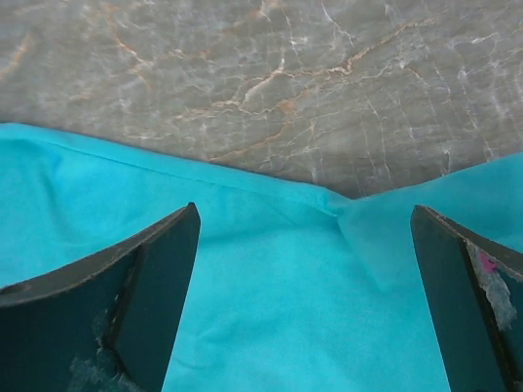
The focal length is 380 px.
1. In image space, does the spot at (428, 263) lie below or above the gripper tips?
below
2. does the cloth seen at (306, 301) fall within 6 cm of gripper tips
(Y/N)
N
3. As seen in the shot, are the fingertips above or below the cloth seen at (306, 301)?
above
